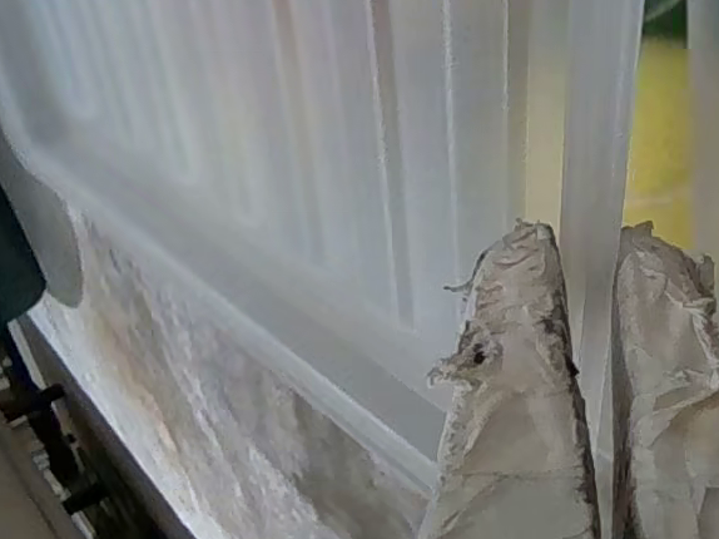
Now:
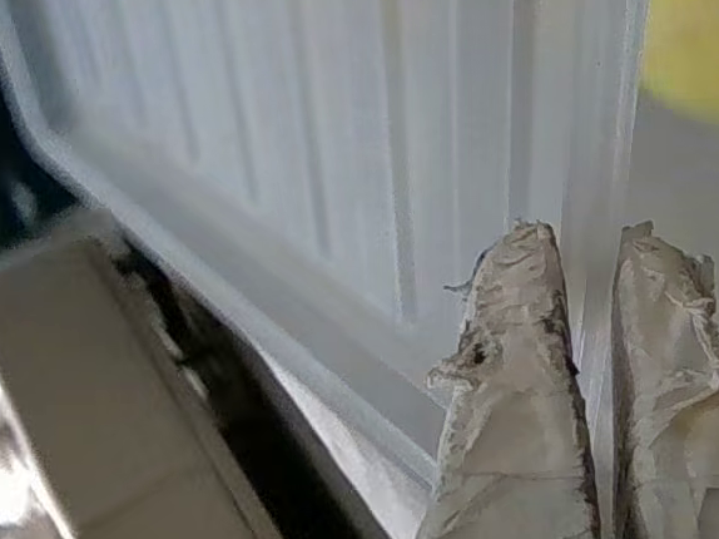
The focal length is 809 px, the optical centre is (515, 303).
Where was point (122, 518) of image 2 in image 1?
out of view
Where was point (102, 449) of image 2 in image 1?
out of view
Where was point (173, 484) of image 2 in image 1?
out of view
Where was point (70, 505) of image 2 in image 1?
out of view
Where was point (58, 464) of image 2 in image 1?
out of view
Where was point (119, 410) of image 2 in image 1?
out of view
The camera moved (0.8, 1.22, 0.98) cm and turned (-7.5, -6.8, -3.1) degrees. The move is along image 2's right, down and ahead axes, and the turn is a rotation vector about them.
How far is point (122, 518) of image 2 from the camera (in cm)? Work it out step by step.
Match in image 1: out of view, so can't triangulate
Depth by eye ≈ 110.3 cm
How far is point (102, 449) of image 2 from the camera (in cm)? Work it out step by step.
Match in image 1: out of view, so can't triangulate
Depth by eye ≈ 116.5 cm
